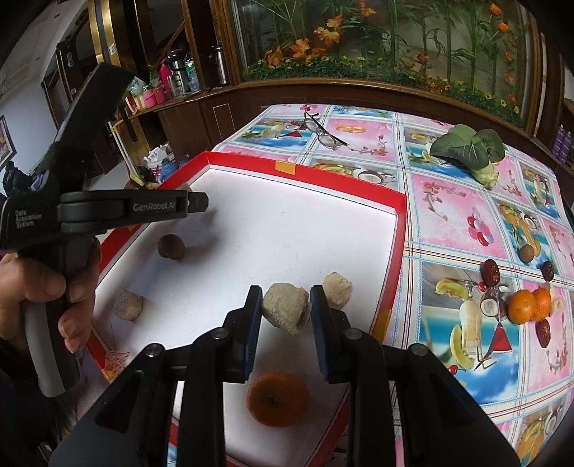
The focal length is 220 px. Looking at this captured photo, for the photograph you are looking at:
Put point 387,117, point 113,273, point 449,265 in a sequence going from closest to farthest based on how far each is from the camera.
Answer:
1. point 449,265
2. point 113,273
3. point 387,117

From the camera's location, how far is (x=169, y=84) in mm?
1097

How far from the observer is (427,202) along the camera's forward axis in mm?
210

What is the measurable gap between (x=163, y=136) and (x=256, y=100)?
0.970 metres

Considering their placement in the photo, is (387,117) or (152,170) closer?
(387,117)

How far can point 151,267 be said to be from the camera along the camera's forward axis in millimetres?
177

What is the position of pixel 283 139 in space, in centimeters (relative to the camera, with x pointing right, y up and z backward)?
(-0.2, 15.8, -33.6)

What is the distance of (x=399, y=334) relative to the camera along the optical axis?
0.128 m

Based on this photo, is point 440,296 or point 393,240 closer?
point 440,296

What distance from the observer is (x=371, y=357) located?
6.1 cm

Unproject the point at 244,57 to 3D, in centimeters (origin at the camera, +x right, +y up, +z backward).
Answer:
(-22.7, 100.5, -92.4)

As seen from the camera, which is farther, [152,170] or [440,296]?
[152,170]

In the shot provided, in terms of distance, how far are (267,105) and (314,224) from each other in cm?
112.9

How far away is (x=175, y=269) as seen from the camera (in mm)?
173

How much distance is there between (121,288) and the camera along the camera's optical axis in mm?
163

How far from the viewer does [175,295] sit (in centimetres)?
15.7

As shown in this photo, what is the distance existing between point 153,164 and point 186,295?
1657mm

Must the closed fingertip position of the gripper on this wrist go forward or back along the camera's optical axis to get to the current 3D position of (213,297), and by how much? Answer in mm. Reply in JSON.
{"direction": "forward", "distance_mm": 25}

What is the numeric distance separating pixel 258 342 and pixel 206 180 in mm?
208

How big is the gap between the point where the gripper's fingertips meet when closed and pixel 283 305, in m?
0.031

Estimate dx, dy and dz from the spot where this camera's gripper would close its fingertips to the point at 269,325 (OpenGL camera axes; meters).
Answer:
(-0.011, -0.022, -0.010)

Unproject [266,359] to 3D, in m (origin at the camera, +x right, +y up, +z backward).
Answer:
(-0.011, -0.077, -0.124)

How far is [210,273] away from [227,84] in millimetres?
1345

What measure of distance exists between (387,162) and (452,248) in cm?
15.4

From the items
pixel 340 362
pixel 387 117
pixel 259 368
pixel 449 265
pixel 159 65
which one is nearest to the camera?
pixel 340 362

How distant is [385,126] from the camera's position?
0.324 meters

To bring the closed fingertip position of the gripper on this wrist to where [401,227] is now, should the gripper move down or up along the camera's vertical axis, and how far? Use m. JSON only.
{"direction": "up", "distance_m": 0.044}
